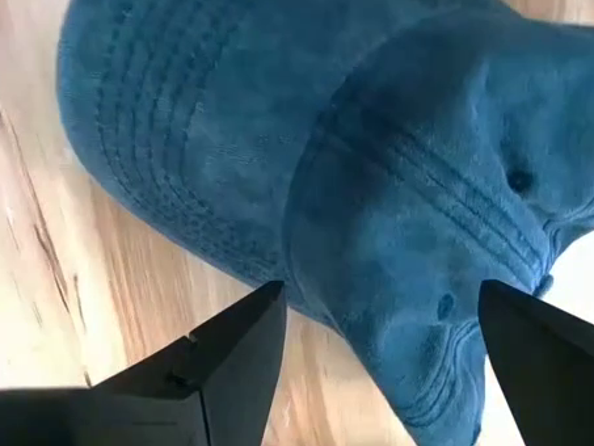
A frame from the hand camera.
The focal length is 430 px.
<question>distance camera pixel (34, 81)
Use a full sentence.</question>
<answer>Pixel (34, 81) appears at a camera distance of 6.6 inches.</answer>
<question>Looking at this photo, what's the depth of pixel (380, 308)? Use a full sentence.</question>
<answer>The z-distance from the camera to pixel (380, 308) is 4.7 inches.</answer>
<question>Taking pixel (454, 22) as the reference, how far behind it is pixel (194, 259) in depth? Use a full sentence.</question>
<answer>Measured from the camera, pixel (194, 259) sits behind pixel (454, 22) by 2.8 inches.</answer>
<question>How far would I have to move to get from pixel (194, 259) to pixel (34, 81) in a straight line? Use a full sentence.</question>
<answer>The distance from pixel (194, 259) to pixel (34, 81) is 3.5 inches.</answer>
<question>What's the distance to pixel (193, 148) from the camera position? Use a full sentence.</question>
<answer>The depth of pixel (193, 148) is 5.3 inches.</answer>
